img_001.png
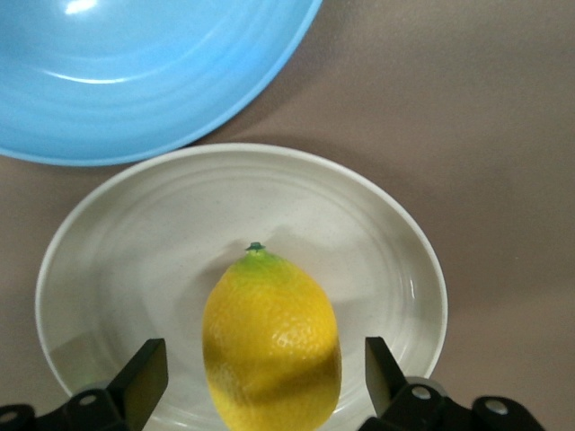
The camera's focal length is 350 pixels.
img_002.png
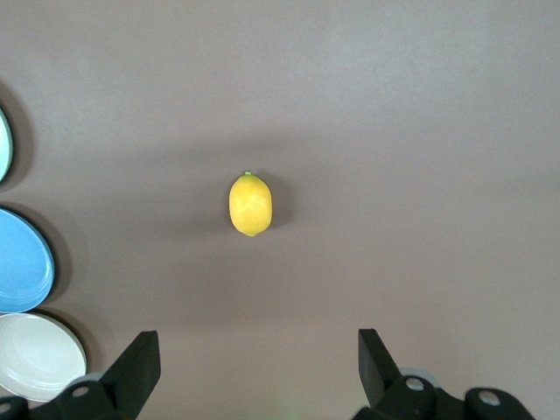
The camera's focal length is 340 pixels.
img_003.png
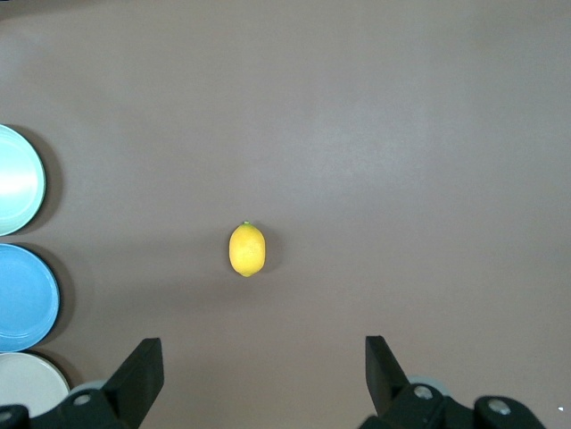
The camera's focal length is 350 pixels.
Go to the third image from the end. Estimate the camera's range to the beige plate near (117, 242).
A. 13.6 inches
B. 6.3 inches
B
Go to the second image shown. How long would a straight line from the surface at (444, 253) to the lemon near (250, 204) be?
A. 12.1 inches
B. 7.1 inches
A
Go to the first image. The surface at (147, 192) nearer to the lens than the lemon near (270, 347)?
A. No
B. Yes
A
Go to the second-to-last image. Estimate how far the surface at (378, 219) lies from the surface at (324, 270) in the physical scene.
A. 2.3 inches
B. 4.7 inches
B
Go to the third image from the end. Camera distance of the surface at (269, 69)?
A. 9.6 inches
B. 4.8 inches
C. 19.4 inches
B
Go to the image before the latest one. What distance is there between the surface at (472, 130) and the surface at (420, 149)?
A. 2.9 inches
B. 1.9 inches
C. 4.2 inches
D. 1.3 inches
A
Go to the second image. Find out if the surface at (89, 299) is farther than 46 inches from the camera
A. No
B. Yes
A
